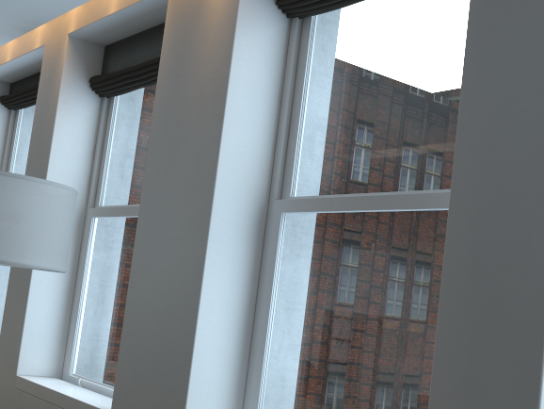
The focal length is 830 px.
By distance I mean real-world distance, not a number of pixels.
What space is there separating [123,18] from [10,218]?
2.24 m

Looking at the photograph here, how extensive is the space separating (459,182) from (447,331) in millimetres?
484

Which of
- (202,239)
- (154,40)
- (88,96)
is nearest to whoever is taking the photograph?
(202,239)

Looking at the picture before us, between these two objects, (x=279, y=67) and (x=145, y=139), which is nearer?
(x=279, y=67)

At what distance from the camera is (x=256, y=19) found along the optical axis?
409cm

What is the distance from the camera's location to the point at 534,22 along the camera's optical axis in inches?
105

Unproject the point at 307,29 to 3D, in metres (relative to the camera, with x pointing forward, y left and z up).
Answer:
(4.16, -0.17, 0.86)

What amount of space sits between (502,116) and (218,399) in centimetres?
195

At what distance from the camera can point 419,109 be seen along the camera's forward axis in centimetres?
349

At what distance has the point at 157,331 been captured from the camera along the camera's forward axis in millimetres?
4078

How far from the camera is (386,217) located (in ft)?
11.4

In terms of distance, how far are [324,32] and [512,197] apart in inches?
68.3

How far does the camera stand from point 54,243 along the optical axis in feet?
11.4

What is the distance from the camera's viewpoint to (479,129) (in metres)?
2.76

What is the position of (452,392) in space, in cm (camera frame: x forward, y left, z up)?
(266, -56, -59)

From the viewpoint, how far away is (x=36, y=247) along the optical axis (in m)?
3.39

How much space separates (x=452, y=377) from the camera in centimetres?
266

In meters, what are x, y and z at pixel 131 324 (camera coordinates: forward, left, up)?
(4.29, 0.73, -0.62)

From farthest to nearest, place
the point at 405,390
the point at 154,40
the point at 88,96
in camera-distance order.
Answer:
the point at 88,96 > the point at 154,40 > the point at 405,390

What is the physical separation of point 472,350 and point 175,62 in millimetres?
2422

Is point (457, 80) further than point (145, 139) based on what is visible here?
No

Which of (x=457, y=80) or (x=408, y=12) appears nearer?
(x=457, y=80)

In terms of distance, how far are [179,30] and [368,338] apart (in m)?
1.99
